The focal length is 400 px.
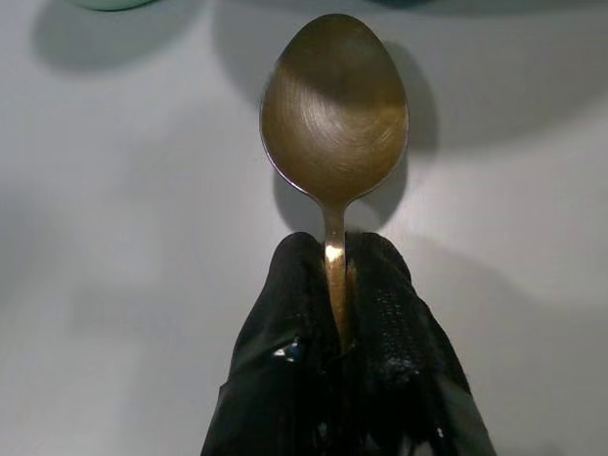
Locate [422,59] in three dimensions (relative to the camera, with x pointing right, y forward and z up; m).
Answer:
(0.044, 0.144, 0.062)

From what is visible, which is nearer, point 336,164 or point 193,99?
point 336,164

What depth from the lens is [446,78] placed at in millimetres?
139

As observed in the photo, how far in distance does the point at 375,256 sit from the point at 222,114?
0.096m

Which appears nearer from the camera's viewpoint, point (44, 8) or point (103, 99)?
point (103, 99)

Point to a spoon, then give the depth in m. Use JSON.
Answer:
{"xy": [334, 114], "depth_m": 0.113}

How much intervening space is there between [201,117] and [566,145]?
127 millimetres

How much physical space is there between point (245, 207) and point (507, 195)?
82 mm

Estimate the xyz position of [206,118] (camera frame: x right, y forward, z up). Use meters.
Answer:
(-0.038, 0.154, 0.043)

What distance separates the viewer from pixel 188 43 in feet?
0.573

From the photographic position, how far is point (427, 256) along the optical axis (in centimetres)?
11.4

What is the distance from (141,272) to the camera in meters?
0.131

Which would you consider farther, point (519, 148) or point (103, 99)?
point (103, 99)

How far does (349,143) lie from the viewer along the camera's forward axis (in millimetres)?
111

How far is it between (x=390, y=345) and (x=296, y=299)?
17 millimetres

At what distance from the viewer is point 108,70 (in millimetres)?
177

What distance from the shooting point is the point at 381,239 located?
98 mm

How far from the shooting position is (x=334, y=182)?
0.107m
